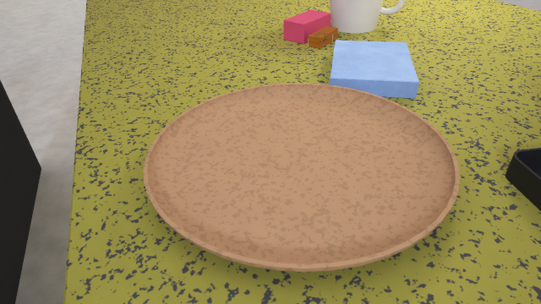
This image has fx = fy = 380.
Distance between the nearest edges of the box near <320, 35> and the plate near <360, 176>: 161mm
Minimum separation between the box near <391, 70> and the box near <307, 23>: 60mm
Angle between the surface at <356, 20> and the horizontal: 83°
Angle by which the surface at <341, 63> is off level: 0°
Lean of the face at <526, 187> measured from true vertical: 0°
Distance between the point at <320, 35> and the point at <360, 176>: 315mm
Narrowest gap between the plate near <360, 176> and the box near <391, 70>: 14mm
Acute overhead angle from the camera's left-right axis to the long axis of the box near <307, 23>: 50°
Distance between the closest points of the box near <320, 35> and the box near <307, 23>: 7mm
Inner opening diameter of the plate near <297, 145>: 246mm
